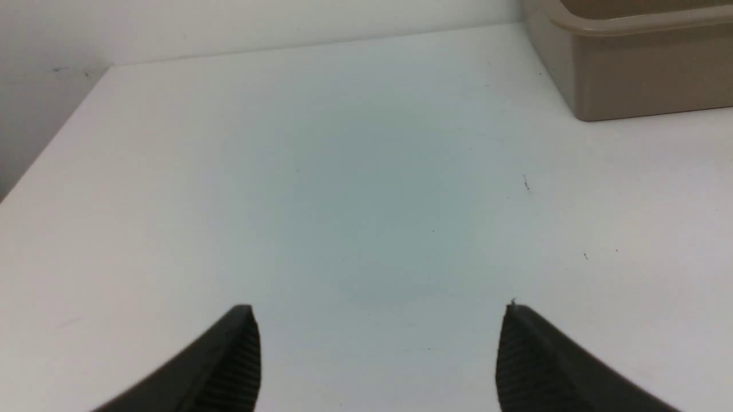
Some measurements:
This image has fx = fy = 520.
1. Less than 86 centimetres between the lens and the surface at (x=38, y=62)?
yes
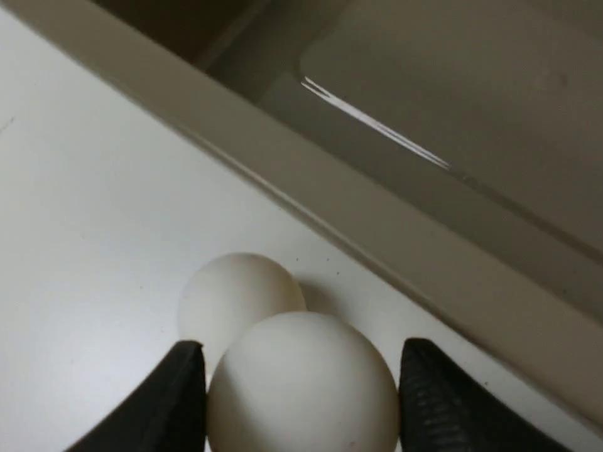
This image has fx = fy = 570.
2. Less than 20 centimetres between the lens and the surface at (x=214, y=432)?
yes
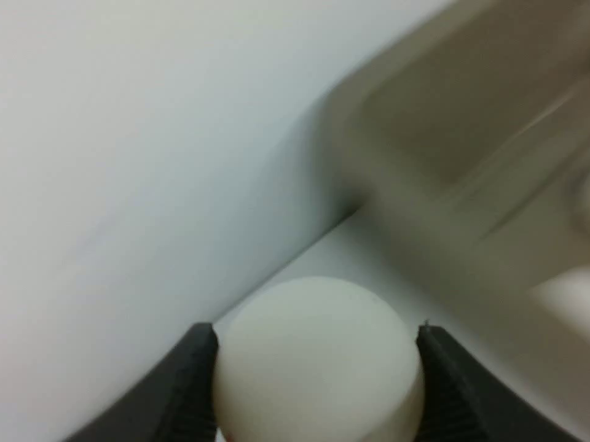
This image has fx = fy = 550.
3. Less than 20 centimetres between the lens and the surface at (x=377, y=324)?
yes
